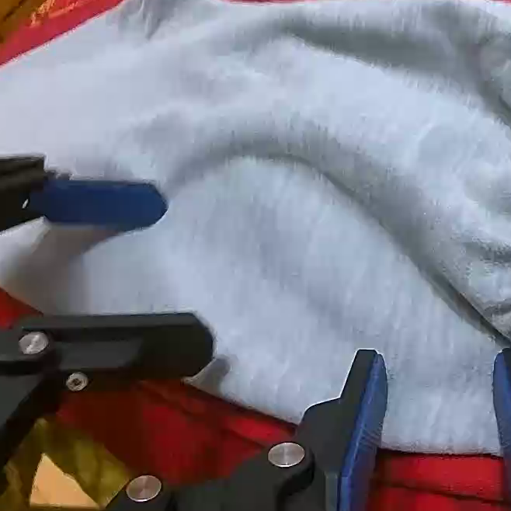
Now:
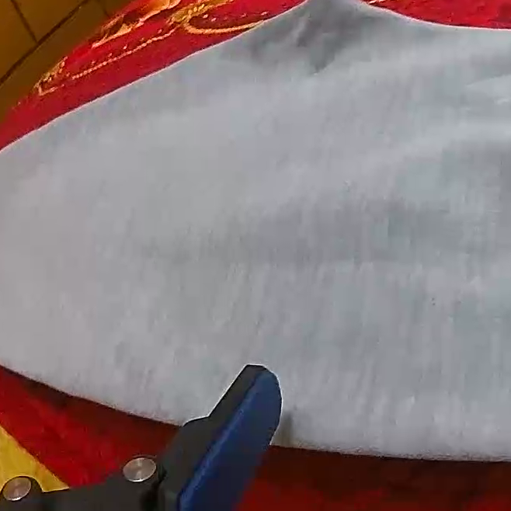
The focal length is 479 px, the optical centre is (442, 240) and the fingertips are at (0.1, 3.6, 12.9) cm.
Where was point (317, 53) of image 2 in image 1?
[148, 25]
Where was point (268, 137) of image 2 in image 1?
[100, 92]
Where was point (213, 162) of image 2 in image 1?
[68, 109]
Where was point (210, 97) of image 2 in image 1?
[94, 53]
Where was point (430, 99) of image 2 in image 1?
[174, 72]
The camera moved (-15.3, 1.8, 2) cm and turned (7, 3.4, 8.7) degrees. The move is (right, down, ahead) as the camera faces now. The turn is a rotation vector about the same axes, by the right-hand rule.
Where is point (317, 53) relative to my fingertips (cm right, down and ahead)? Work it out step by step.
Same point in image 1: (148, 25)
Lens distortion: too large to triangulate
Estimated depth ≈ 22.3 cm
Right of the camera ≈ -6.3 cm
Down from the camera ≈ -9.5 cm
From the fingertips = (right, down, depth) − fingertips = (-6.3, -9.5, 22.3) − (0.1, 3.6, 12.9) = (-6.4, -13.1, 9.4) cm
Between the fingers? no
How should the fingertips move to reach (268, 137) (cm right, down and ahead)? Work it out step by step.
Same point in image 1: (100, 92)
Lens distortion: too large to triangulate
Estimated depth ≈ 19.7 cm
Right of the camera ≈ -7.7 cm
Down from the camera ≈ -4.6 cm
From the fingertips = (right, down, depth) − fingertips = (-7.7, -4.6, 19.7) − (0.1, 3.6, 12.9) = (-7.8, -8.2, 6.8) cm
Between the fingers? no
